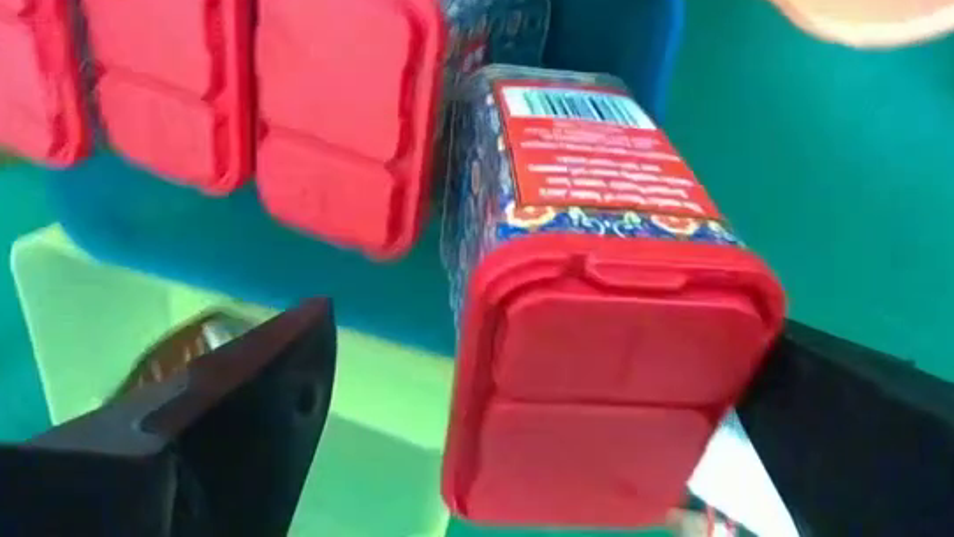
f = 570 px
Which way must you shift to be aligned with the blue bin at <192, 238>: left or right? Left.
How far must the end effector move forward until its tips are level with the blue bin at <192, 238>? 3.5 in.
